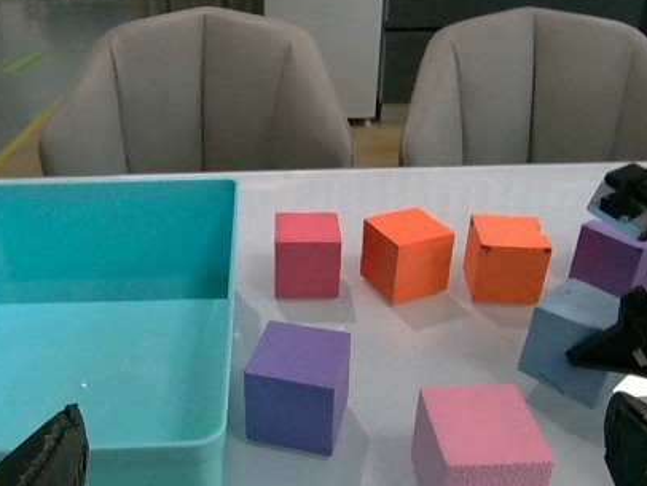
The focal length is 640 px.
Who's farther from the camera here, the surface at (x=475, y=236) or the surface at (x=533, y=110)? The surface at (x=533, y=110)
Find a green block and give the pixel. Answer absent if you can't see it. absent
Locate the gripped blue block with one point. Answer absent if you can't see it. (x=566, y=340)
